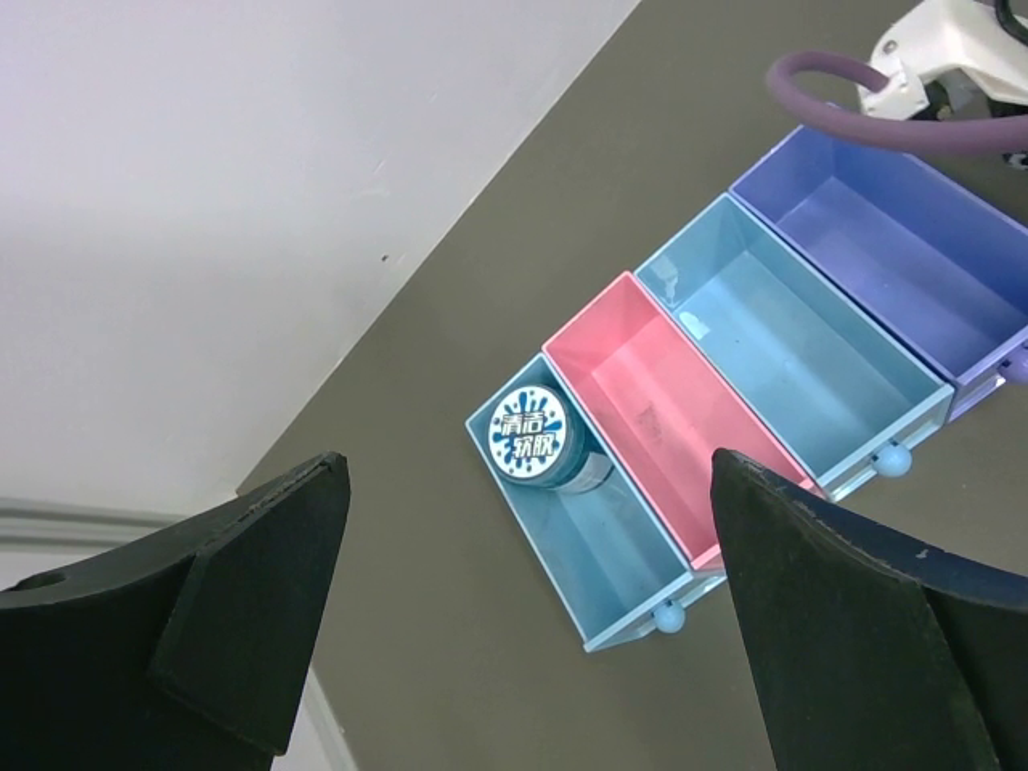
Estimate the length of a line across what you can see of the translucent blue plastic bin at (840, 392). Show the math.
Physical size ~ 18.2 cm
Edges: (695, 221), (908, 463)
Size in the image = sqrt((908 - 695)**2 + (463 - 221)**2) = 322 px
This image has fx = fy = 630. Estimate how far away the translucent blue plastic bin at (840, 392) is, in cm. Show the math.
Distance from the camera = focal length * physical size / size in the image = 630 * 18.2 / 322 = 35.6 cm
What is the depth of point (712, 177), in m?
0.459
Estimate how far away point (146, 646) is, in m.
0.073
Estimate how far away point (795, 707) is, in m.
0.101
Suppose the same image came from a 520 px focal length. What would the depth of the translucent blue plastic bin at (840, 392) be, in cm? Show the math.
Distance from the camera = focal length * physical size / size in the image = 520 * 18.2 / 322 = 29.4 cm
